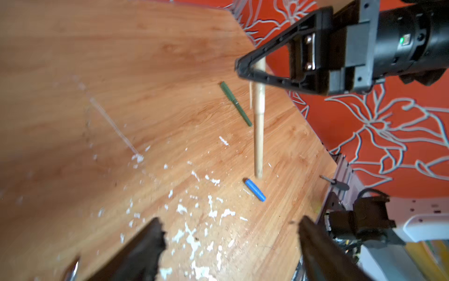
In this shot, the vertical image direction of the blue pen cap at (255, 190) with respect to the olive green pen at (236, 104) is down.
In the camera's frame, moving the olive green pen at (236, 104) to where the beige pen at (258, 136) is takes 1.3 centimetres to the right, 7.9 centimetres down and 23.7 centimetres back.
Compared with the blue pen cap at (255, 190), the jaws are further to the left in the image.
Pushing the blue pen cap at (255, 190) to the beige pen at (258, 136) moves it, in depth from the camera, closer
